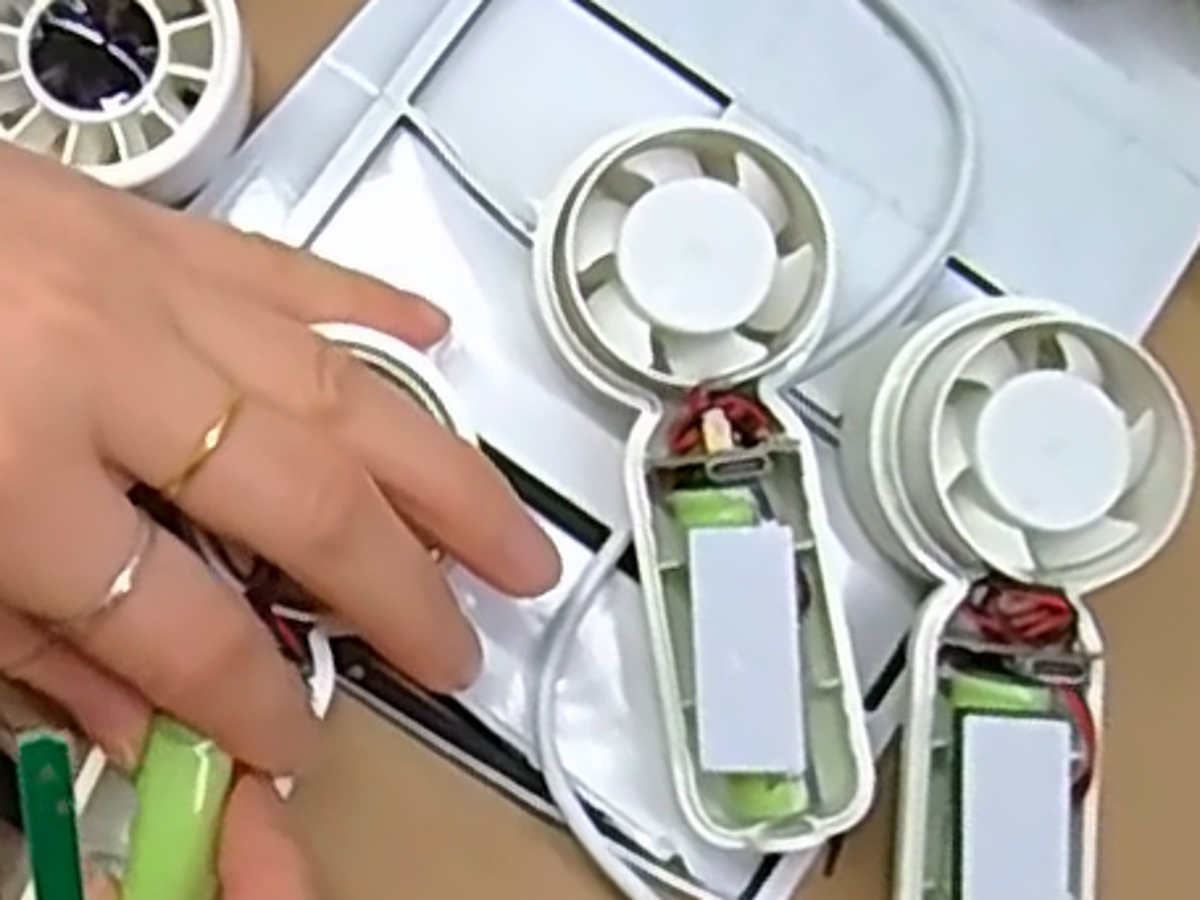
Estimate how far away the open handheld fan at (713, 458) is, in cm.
24.9
